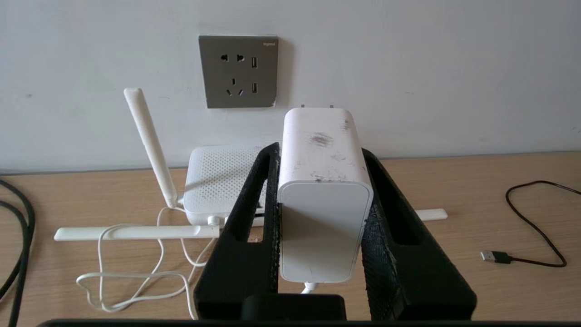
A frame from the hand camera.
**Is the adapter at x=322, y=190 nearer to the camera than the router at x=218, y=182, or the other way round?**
adapter

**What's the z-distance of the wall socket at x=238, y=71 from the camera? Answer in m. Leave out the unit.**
0.336

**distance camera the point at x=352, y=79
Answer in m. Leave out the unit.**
0.367

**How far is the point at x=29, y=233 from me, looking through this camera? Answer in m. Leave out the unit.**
0.331

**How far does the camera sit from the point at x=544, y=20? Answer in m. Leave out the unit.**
0.352

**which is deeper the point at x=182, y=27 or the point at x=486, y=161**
point at x=486, y=161

